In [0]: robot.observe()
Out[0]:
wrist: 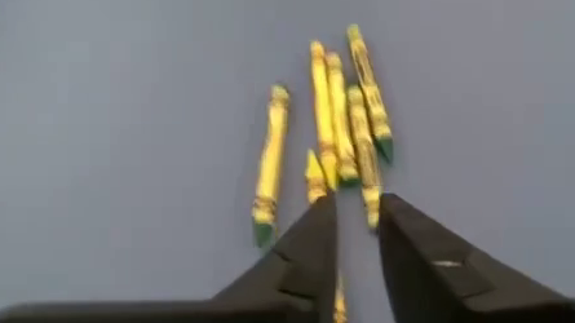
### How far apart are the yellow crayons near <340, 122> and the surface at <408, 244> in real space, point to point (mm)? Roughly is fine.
141

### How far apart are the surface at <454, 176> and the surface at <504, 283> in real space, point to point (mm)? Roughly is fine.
146

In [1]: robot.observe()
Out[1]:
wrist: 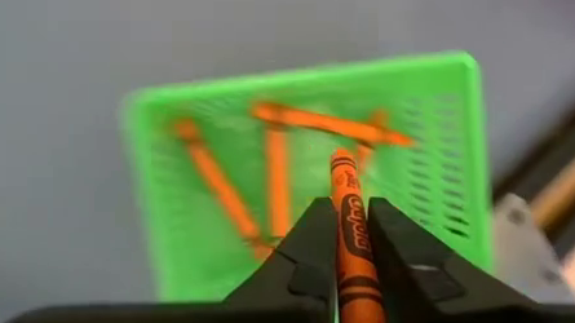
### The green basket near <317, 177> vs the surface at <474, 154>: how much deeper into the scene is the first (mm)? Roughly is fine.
36

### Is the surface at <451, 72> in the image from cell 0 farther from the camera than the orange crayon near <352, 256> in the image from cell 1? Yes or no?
yes

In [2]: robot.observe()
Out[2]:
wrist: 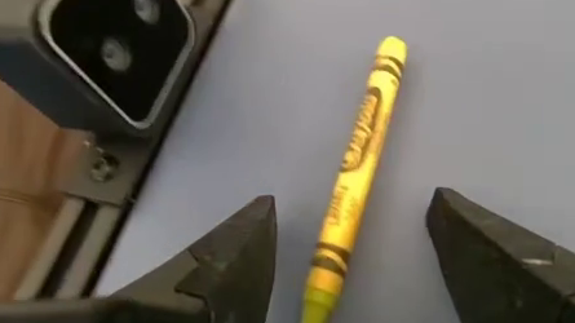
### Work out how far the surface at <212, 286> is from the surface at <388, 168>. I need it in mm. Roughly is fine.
64

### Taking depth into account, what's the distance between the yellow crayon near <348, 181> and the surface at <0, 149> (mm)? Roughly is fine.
111

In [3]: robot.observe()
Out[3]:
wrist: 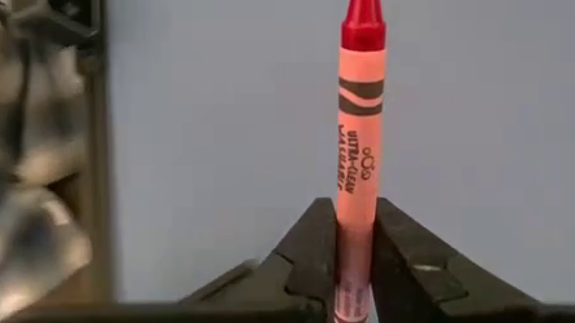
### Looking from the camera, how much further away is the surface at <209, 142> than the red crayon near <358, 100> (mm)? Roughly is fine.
203

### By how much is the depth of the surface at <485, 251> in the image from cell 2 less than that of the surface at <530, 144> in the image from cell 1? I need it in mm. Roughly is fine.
195

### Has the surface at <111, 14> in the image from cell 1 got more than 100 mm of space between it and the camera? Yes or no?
yes

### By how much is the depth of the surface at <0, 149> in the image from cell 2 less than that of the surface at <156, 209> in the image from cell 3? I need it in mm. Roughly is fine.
149

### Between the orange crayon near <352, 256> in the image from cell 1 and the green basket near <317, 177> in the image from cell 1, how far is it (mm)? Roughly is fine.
149

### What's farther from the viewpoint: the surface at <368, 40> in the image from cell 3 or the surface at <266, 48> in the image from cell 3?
surface at <266, 48> in the image from cell 3

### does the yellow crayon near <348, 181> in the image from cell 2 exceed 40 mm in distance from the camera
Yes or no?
yes

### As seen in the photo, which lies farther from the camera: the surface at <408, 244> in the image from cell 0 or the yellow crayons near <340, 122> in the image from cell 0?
yellow crayons near <340, 122> in the image from cell 0

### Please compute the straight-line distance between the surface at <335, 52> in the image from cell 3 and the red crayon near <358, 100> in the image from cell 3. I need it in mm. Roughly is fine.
196

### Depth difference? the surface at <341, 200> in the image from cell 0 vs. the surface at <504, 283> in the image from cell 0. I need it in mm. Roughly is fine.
140

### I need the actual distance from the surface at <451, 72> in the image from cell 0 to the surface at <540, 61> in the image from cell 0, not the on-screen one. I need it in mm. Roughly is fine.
50

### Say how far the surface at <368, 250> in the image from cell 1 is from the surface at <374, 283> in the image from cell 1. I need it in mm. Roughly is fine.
10

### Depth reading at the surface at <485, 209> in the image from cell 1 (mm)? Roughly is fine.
204

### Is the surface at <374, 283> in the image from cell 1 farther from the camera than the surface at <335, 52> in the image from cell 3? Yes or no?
no

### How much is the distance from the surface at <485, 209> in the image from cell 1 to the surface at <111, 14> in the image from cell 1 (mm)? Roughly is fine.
204

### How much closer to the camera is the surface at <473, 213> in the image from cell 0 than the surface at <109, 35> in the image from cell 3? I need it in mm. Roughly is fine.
124

